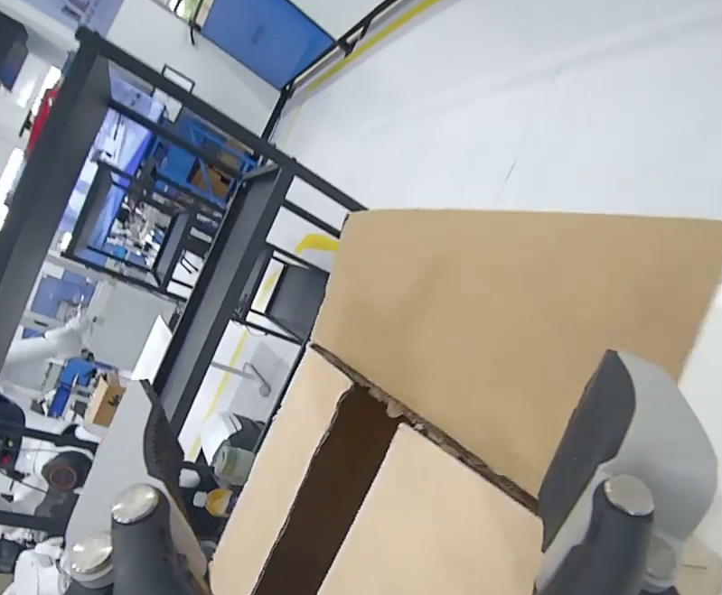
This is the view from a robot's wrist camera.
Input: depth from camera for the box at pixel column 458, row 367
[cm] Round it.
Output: It's about 22 cm away.
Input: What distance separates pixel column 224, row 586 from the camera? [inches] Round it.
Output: Roughly 14 in from the viewpoint.
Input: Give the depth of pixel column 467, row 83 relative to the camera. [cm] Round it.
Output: Close to 196 cm.
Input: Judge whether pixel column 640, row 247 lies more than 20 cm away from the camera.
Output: no
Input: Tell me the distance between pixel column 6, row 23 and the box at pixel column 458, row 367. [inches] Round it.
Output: Around 158 in.
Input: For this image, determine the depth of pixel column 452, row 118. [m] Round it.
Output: It's about 1.94 m away.
